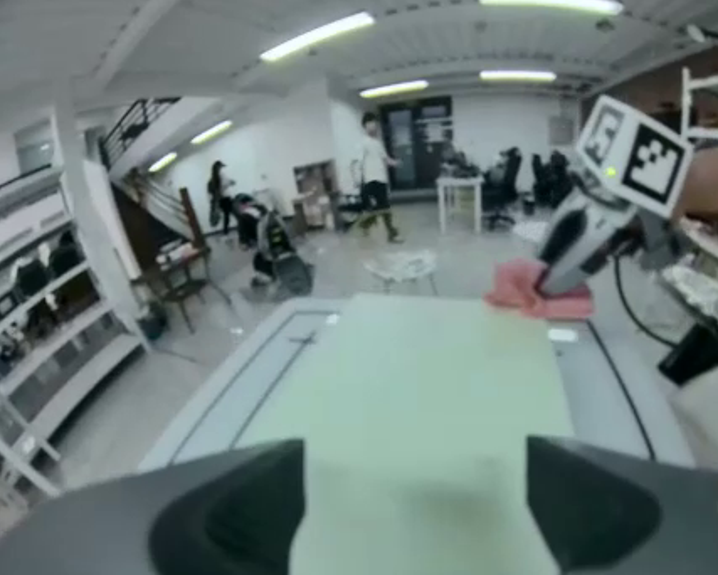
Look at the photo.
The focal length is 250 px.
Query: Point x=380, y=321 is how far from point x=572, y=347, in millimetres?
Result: roughly 252 mm
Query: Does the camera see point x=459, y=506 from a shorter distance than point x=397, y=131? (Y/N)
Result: Y
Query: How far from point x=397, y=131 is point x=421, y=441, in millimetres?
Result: roughly 6562 mm
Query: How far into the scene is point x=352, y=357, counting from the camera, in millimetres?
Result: roughly 249 mm
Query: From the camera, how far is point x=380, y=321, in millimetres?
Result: roughly 289 mm
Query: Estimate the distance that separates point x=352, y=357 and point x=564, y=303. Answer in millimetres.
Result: roughly 229 mm
